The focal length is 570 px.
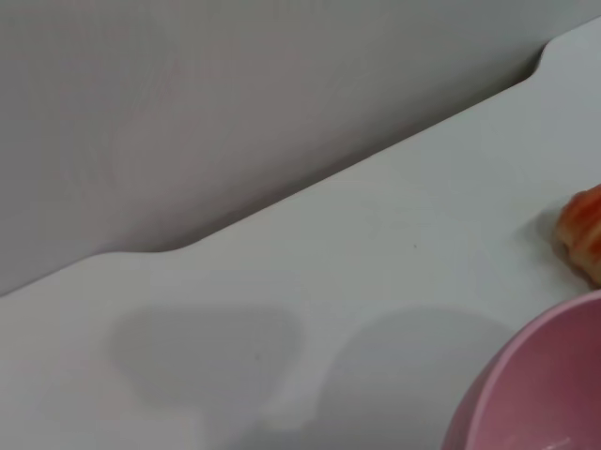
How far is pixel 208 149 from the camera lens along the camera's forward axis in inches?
13.31

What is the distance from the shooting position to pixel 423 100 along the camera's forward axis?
1.433 feet

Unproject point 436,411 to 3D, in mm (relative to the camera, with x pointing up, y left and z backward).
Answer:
(-98, -76, -307)

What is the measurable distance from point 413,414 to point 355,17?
0.22 m

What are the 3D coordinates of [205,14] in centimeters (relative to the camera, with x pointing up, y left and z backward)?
(9.8, 4.1, -26.5)

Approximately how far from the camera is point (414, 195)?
386 millimetres

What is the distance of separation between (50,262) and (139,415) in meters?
0.11

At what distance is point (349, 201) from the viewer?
0.38m

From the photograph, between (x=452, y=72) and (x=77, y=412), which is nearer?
(x=77, y=412)

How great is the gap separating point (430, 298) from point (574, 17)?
0.953ft

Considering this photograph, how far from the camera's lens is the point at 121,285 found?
34.2cm

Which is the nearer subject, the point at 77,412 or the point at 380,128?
the point at 77,412

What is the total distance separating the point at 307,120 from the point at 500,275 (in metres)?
0.15

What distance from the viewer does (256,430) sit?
298 millimetres

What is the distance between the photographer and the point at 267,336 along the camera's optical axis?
12.87 inches

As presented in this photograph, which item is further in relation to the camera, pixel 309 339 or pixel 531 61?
pixel 531 61

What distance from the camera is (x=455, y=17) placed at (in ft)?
1.24

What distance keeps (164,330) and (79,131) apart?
0.394ft

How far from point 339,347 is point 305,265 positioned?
0.184ft

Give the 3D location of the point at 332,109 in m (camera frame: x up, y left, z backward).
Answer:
(0.078, -0.026, -0.378)

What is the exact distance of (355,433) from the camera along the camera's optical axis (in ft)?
0.98
